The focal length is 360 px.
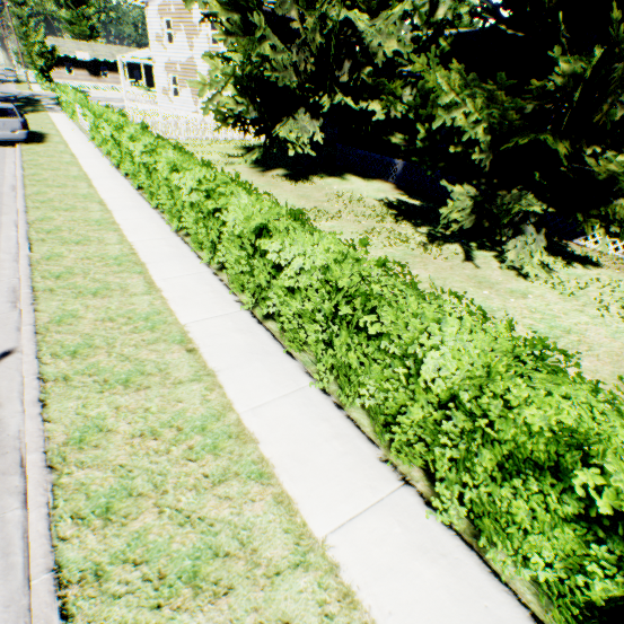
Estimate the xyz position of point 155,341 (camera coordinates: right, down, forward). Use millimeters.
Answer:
(-2382, 459, 5572)

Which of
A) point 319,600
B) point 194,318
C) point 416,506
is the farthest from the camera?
point 194,318

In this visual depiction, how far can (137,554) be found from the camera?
10.0 ft

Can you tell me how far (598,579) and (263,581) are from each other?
98.6 inches

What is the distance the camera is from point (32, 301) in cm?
626

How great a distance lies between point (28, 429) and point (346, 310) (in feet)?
12.4

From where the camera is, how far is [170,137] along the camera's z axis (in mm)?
23457

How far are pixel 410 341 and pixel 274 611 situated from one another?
253cm

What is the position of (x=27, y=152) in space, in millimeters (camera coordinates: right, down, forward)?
(-12369, -6907, 16298)

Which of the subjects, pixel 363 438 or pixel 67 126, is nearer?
pixel 363 438

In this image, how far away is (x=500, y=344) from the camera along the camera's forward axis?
3296mm

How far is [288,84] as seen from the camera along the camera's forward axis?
13.7 meters

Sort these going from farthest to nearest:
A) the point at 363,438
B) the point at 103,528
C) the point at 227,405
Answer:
1. the point at 227,405
2. the point at 363,438
3. the point at 103,528

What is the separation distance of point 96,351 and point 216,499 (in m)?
3.06

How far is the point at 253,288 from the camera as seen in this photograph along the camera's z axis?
6419mm

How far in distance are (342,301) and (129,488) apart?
2905mm

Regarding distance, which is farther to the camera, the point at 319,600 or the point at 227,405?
the point at 227,405

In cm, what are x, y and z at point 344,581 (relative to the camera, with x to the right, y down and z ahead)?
(28, 227, 297)

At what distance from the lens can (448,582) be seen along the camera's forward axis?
3009mm

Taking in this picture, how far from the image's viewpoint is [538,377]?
3.09 m

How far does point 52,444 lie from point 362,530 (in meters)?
3.37

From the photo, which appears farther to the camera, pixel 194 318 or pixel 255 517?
pixel 194 318

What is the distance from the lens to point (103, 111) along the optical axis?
16516 millimetres
